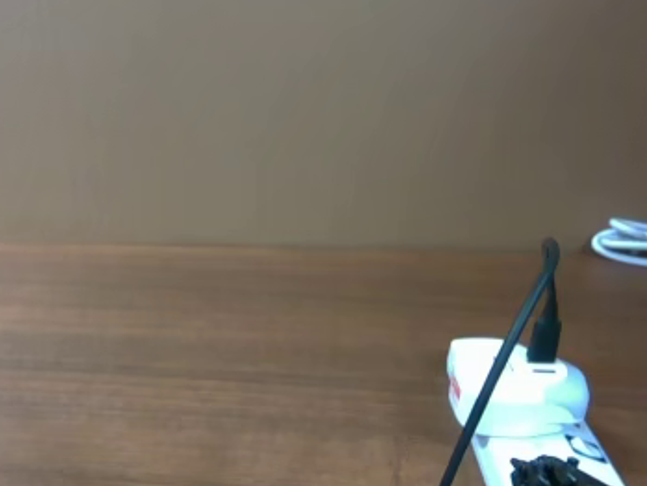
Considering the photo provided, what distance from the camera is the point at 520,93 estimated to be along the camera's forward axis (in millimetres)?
600

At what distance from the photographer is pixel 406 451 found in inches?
14.64

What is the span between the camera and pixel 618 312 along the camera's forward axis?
55.0cm

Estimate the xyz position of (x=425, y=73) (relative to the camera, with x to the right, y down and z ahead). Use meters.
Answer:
(0.092, -0.158, 0.587)

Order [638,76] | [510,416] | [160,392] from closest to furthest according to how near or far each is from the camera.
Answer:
[510,416] < [160,392] < [638,76]

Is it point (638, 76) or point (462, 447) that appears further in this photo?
point (638, 76)

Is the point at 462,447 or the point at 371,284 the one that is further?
the point at 371,284

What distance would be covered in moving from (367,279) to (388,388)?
0.563 feet

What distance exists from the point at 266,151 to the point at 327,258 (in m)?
0.126

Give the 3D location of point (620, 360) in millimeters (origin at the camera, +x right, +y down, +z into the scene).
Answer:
(219, 89, 482)

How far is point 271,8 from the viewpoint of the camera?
554 mm

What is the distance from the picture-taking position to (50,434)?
357 mm

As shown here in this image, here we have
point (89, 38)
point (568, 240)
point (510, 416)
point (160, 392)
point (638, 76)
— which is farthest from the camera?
point (568, 240)

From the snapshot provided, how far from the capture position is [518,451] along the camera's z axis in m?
0.341

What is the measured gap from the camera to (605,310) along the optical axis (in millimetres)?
552

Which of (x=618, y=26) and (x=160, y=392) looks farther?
(x=618, y=26)

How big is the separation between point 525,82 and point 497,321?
0.757ft

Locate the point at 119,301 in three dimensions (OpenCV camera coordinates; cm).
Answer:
(-18.3, 5.3, 52.0)

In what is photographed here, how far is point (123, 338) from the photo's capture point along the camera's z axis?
1.528 feet

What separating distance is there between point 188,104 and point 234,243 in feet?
0.509

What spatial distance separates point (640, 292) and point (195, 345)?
1.338ft

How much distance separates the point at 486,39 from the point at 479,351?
1.001 ft

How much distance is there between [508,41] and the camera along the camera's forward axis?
1.905ft
